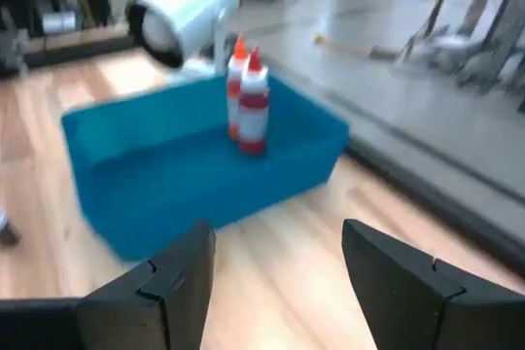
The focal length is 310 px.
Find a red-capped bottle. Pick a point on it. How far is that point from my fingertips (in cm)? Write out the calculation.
Where the fingertips would meet: pixel (279, 229), depth ≈ 10.9 cm
Red-capped bottle: pixel (255, 88), depth ≈ 33.5 cm
Forward = object depth - fingertip depth = 33.5 - 10.9 = 22.6 cm
Right of the fingertips ≈ -0.4 cm
Down from the fingertips ≈ -11.2 cm
Total distance = √(forward² + right² + down²) = √(22.6² + (-0.4)² + (-11.2)²) = 25.2 cm
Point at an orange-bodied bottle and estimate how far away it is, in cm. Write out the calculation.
Position in the image: (240, 54)
Edges: (229, 136), (240, 36)
Size in pixels = √((240 - 229)² + (136 - 36)²) = 101 px
Real size ≈ 12.1 cm
Depth = focal length · real size / size in pixels = 310 · 12.1 / 101 = 37.1 cm
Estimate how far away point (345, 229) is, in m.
0.103
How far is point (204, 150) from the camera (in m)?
0.396
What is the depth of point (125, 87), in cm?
53.6
